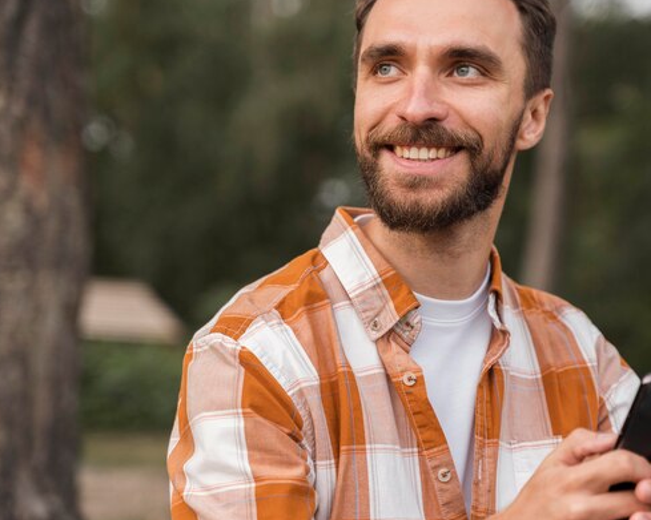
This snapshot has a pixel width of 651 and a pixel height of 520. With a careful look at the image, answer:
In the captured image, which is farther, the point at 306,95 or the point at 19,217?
the point at 306,95

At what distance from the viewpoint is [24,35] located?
3.68m

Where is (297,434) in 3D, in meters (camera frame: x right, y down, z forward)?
(-0.05, 0.30, 1.77)

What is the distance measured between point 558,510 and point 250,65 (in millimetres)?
24928

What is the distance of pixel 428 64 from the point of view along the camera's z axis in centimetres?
206

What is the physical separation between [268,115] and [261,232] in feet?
20.2

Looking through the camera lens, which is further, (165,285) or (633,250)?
(165,285)

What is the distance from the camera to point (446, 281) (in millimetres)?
2145

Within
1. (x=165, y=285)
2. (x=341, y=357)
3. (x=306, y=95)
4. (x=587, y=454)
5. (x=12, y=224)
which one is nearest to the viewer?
(x=587, y=454)

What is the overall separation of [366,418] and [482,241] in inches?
21.4

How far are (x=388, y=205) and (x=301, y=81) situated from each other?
68.2ft

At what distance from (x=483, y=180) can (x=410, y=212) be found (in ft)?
0.58

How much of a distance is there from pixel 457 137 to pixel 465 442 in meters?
0.61

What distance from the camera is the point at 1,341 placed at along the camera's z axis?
11.8ft

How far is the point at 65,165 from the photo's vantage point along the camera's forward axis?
12.8 feet

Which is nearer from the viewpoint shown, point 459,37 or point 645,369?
point 459,37

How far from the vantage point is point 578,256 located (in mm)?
25482

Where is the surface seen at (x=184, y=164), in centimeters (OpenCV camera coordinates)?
(-384, -260, 2797)

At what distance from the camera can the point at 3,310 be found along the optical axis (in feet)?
11.8

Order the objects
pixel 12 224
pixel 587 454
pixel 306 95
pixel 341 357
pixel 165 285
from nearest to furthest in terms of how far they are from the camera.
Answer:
pixel 587 454 < pixel 341 357 < pixel 12 224 < pixel 306 95 < pixel 165 285

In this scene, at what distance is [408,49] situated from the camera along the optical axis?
208 cm

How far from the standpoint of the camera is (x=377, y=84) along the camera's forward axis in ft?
6.99

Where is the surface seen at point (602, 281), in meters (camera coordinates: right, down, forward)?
(6.48, 0.50, 24.05)
